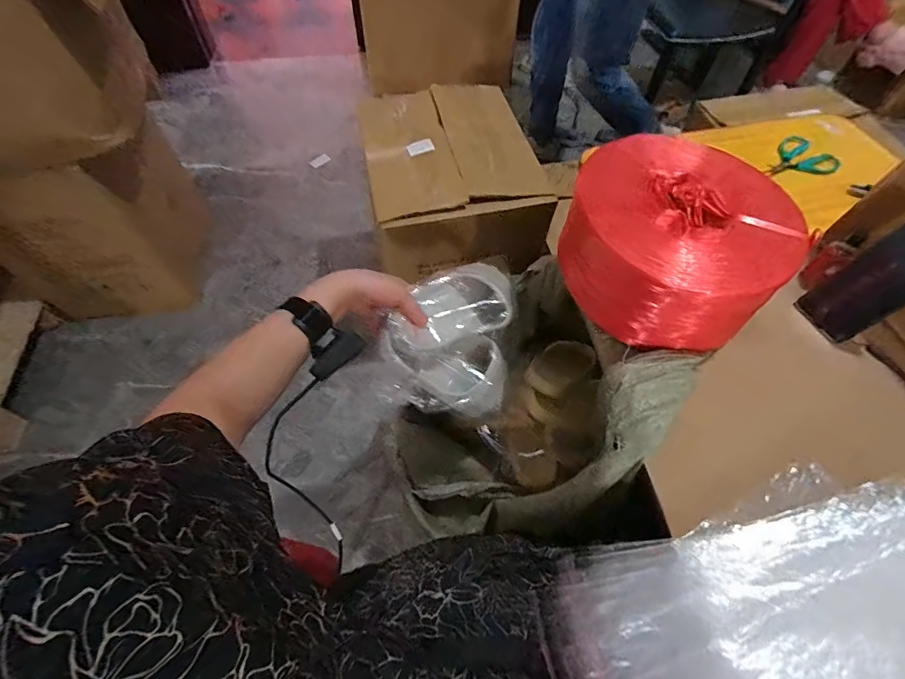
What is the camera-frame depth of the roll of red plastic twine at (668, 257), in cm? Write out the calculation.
Opposite edges: (557, 242), (810, 242)
Physical size parallel to the image plane ≈ 33.3 cm
Size in the image = 810 - 557 = 253 px
Focal length ≈ 430 px
Distance from the camera = focal length * physical size / size in the image = 430 * 33.3 / 253 = 56.6 cm
